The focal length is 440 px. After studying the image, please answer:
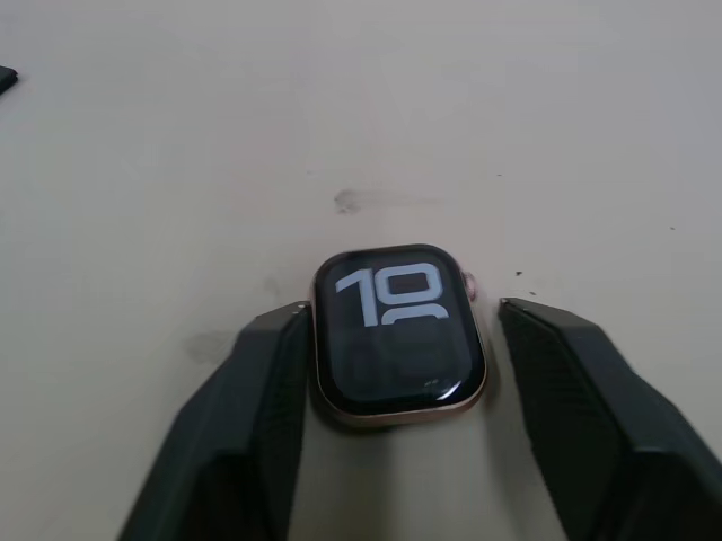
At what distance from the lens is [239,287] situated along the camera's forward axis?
11.1 centimetres

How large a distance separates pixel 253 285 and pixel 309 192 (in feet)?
0.11

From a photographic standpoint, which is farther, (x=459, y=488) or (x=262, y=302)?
(x=262, y=302)

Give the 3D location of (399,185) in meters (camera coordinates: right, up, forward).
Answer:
(0.011, 0.023, 0.130)

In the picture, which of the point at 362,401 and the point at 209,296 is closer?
the point at 362,401

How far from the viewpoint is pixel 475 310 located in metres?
0.11

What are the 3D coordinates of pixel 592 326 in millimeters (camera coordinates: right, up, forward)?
(39, -10, 74)

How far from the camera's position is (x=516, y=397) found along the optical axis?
0.10 m

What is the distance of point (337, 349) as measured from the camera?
93 mm

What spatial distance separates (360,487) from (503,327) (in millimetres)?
45

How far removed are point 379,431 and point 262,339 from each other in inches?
1.42

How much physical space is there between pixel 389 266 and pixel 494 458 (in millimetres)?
46

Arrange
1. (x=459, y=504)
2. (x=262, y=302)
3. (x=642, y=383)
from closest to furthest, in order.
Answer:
(x=642, y=383) < (x=459, y=504) < (x=262, y=302)

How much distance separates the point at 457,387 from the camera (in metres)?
0.09

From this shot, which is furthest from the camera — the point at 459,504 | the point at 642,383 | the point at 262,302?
the point at 262,302

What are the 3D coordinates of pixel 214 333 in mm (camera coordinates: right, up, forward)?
(-35, -16, 104)

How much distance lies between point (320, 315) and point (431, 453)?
0.04 metres

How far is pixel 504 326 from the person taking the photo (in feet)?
0.31

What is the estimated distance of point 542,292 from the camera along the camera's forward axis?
0.11 m

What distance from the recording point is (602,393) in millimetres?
62

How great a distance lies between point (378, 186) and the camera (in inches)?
5.13

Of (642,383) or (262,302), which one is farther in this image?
(262,302)
